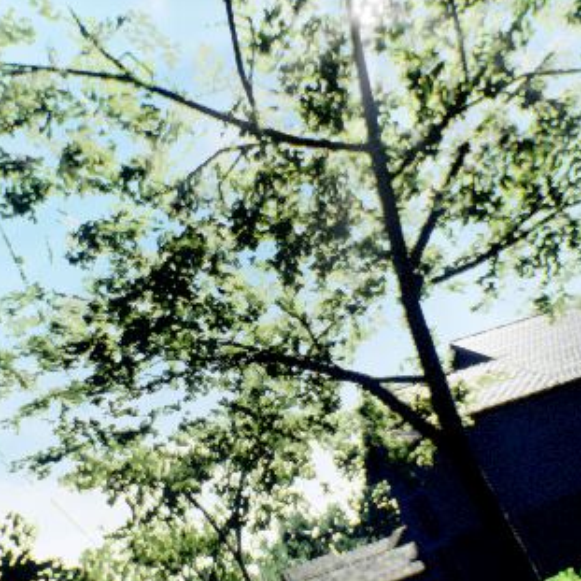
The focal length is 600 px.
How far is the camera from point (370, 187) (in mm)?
10829

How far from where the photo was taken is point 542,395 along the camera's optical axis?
21.3 m

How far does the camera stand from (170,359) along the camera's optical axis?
10.8 m

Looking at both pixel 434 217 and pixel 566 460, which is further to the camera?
pixel 566 460

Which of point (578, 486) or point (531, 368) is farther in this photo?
point (531, 368)

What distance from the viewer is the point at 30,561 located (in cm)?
837

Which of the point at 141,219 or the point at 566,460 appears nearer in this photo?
the point at 141,219

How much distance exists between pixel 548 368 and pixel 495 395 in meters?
2.81

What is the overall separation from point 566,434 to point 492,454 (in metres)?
2.82

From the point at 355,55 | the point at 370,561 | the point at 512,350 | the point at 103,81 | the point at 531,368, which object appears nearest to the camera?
the point at 103,81

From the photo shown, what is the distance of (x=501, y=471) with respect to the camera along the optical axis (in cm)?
2001

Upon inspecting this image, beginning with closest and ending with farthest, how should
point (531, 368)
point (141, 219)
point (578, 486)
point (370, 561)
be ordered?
point (141, 219)
point (578, 486)
point (531, 368)
point (370, 561)

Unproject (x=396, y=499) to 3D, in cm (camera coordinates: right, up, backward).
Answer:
(410, -829, -2331)

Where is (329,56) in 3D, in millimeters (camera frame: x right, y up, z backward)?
(523, 3390, -9302)

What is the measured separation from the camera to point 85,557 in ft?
47.3

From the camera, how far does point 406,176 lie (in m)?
9.98

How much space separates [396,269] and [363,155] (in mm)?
2046

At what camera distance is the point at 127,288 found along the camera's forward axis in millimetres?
9237

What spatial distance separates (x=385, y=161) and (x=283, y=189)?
2.04 metres

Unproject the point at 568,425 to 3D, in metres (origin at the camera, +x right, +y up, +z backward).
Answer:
(9.42, -4.73, -21.22)

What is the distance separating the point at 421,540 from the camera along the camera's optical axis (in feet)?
72.6

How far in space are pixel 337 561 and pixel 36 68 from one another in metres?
61.2

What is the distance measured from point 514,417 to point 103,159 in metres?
16.4
